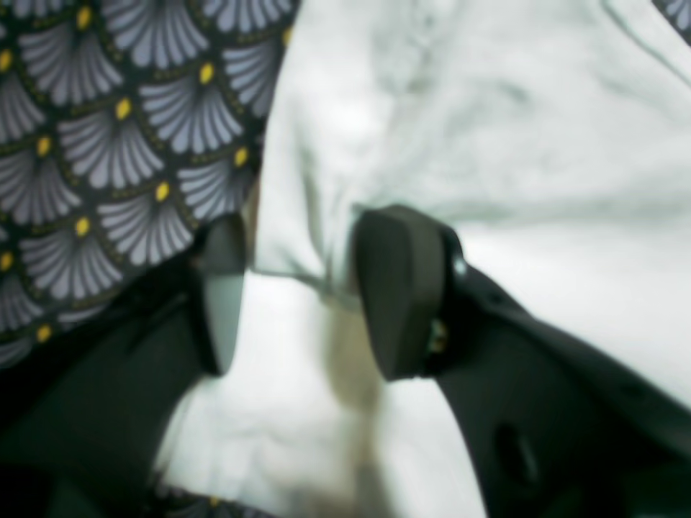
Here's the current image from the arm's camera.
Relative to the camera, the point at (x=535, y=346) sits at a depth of 6.7 centimetres.
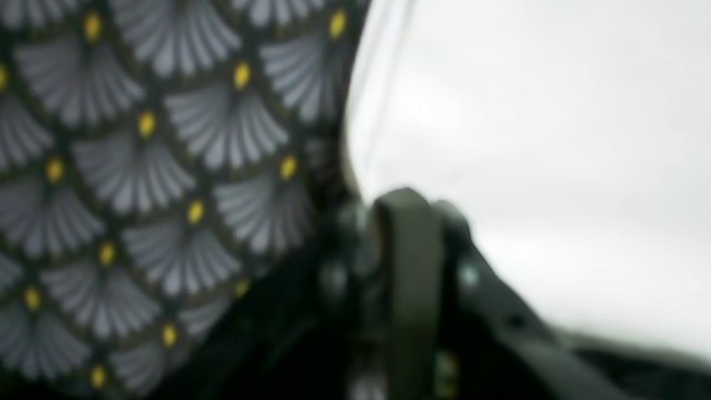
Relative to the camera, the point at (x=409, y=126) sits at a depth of 15.9 centimetres.
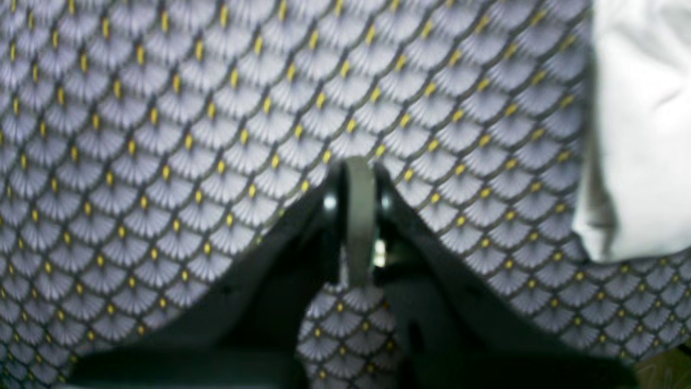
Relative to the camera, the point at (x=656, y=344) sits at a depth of 23.3 centimetres.
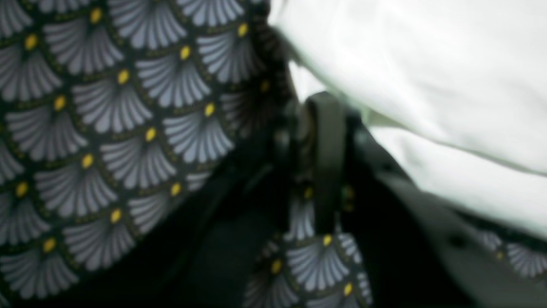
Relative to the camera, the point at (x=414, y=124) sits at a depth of 15.6 centimetres.
